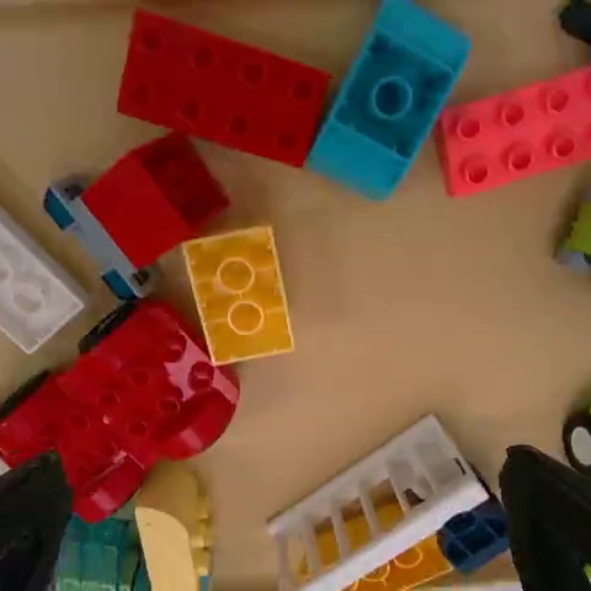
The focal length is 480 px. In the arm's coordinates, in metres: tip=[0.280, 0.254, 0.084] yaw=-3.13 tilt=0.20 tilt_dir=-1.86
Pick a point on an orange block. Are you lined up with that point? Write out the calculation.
Orange block: at (404, 565)
Spot straight below the gripper: (272, 327)
Error right in the image: about 0.059 m
Error up in the image: about -0.117 m
Image right, in the arm's axes = (cos(yaw), sin(yaw)) = (cos(-3.13), sin(-3.13)) = (-1.000, -0.012)
Image up, in the arm's axes = (-sin(yaw), cos(yaw)) = (0.012, -1.000)
Move = error right * image right + error up * image up = 0.059 * (-1.000, -0.012) + (-0.117) * (0.012, -1.000) = (-0.060, 0.116) m
New position = tip + move = (0.280, 0.254) + (-0.060, 0.116) = (0.220, 0.370) m
Distance to move = sqrt((-0.060)^2 + 0.116^2) = 0.131 m
Lined up (within 0.02 m)? 0.131 >= 0.02, so no
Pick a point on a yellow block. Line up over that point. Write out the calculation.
Yellow block: at (239, 297)
Spot straight below the gripper: (272, 327)
Error right in the image: about -0.012 m
Error up in the image: about 0.012 m
Image right, in the arm's axes = (cos(yaw), sin(yaw)) = (cos(-3.13), sin(-3.13)) = (-1.000, -0.012)
Image up, in the arm's axes = (-sin(yaw), cos(yaw)) = (0.012, -1.000)
Move = error right * image right + error up * image up = -0.012 * (-1.000, -0.012) + 0.012 * (0.012, -1.000) = (0.012, -0.012) m
New position = tip + move = (0.280, 0.254) + (0.012, -0.012) = (0.292, 0.242) m
Distance to move = sqrt(0.012^2 + (-0.012)^2) = 0.017 m
Already lined up (within 0.02 m)? 0.017 < 0.02, so yes
